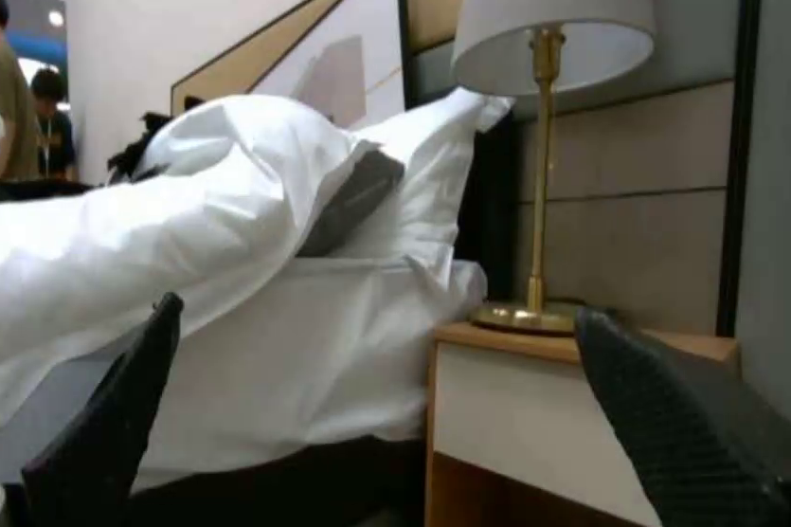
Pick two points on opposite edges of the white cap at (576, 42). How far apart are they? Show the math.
Real size ≈ 27.5 cm
Edge pixels: (456, 42), (653, 42)
Apparent size = 653 − 456 = 197 px
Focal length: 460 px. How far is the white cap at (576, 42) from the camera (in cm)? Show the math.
Distance = focal length × real size / apparent size = 460 × 27.5 / 197 = 64.2 cm
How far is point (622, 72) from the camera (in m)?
0.709
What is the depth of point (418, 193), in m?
0.853
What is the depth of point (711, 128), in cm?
69.5
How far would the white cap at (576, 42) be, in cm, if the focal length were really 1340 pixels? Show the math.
Distance = focal length × real size / apparent size = 1340 × 27.5 / 197 = 187.1 cm
